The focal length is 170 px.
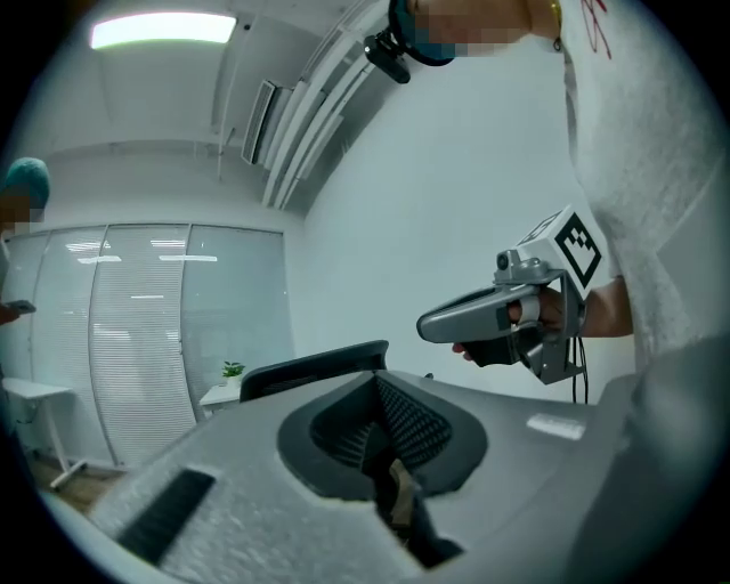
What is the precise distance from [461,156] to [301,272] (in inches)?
65.85

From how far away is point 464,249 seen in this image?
1.646 feet

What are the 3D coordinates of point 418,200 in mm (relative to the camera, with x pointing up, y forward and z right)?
(365, 629, 205)

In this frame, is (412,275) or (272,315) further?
(272,315)

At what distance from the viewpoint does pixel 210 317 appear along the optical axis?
1286 millimetres

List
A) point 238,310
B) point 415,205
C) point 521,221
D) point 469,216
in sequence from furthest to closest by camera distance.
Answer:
point 238,310 > point 415,205 > point 469,216 > point 521,221

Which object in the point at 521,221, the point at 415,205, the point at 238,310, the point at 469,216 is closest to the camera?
the point at 521,221

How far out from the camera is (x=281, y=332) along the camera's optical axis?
162.5 centimetres

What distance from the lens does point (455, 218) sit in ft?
1.692

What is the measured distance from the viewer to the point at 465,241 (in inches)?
19.53

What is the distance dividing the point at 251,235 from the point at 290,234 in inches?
16.23

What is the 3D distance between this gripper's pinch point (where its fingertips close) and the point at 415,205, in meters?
0.689

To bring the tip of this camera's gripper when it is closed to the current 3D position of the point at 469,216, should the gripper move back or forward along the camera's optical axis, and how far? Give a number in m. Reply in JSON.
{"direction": "forward", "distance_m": 0.365}

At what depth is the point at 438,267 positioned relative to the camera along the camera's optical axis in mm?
586

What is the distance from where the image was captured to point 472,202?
1.500ft

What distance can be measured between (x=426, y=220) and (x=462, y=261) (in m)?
0.217

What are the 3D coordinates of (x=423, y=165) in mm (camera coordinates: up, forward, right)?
(504, 585, 228)

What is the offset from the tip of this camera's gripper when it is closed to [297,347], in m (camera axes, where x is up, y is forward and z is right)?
(-0.525, 1.538, -0.724)

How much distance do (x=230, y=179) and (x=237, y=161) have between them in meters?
0.283

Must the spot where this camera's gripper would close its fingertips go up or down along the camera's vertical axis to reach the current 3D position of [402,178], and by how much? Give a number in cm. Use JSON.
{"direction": "up", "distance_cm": 55.8}

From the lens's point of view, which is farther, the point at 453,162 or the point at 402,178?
the point at 402,178

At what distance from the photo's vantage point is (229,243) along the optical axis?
1439 mm

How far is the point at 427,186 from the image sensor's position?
0.589 m

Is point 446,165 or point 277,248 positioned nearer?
point 446,165

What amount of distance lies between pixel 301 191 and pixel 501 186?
2.056m

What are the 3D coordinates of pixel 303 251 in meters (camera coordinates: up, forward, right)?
(0.432, 1.790, -0.687)

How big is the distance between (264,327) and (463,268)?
1.748m
